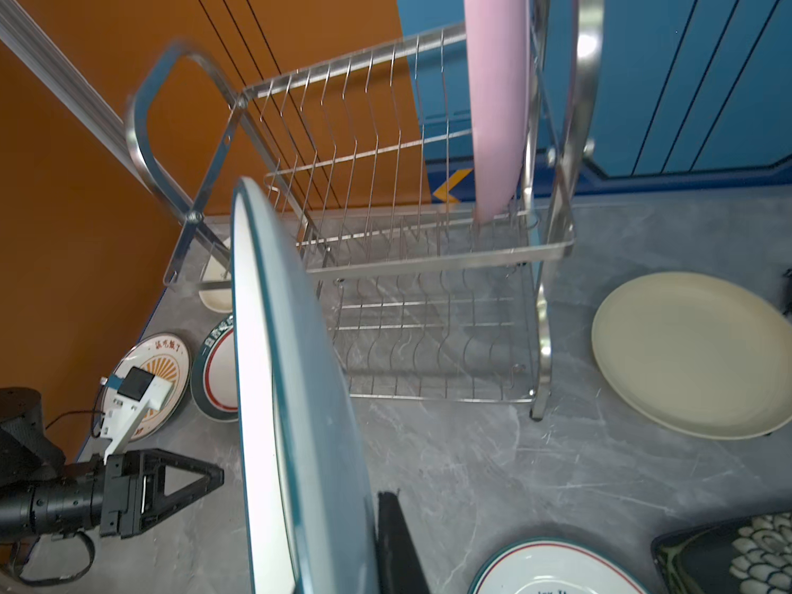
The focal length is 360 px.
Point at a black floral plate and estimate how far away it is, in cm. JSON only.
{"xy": [784, 573], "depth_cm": 33.1}
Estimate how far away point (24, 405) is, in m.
0.308
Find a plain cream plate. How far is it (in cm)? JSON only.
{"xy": [699, 352], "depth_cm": 43.0}
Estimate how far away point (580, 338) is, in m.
0.486
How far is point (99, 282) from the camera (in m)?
0.739
